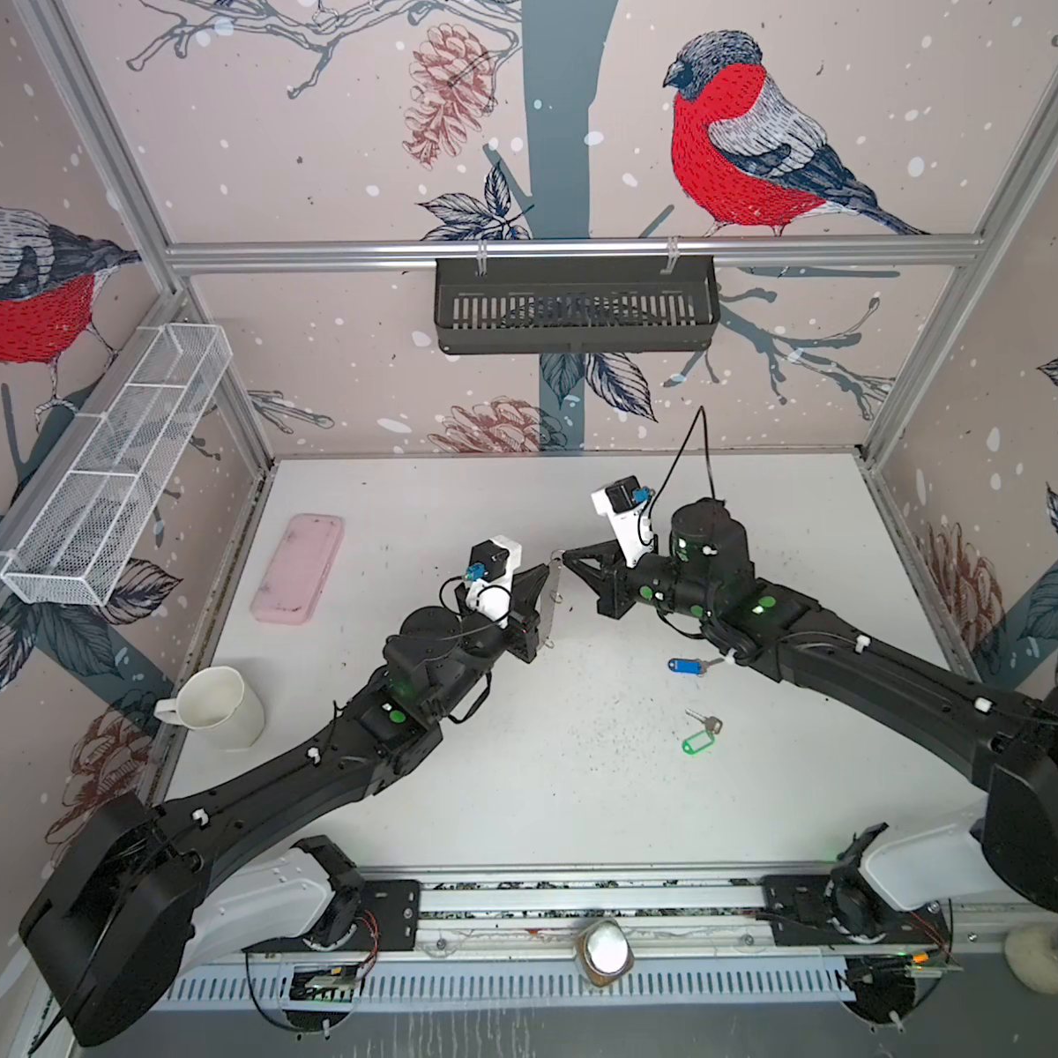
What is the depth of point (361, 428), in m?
1.258
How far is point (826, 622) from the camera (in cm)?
57.6
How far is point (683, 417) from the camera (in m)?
1.244
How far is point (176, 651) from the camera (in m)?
1.018
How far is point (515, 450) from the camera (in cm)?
129.9
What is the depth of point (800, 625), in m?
0.577
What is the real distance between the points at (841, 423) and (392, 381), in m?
0.854
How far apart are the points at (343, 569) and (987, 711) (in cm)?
90.9
